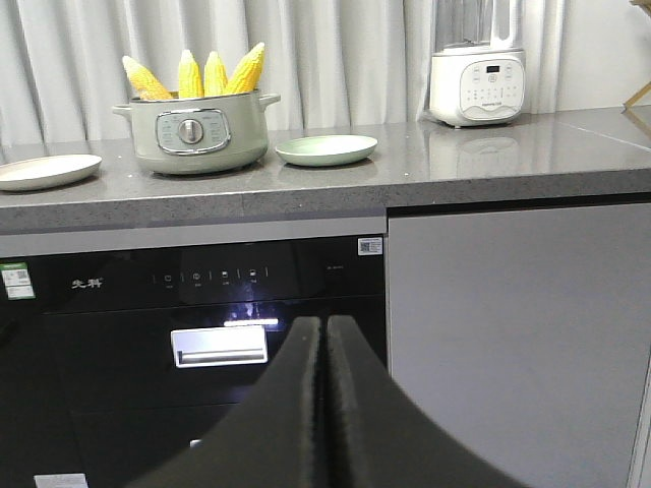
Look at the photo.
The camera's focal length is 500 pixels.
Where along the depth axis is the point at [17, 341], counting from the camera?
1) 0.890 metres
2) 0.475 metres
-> 1
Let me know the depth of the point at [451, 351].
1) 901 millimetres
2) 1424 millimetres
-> 1
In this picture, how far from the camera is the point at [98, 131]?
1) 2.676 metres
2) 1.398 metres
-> 2
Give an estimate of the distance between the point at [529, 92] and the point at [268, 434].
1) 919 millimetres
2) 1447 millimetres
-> 2
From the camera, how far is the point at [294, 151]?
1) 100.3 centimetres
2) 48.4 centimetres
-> 1
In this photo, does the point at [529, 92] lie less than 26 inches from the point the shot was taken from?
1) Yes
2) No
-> 2
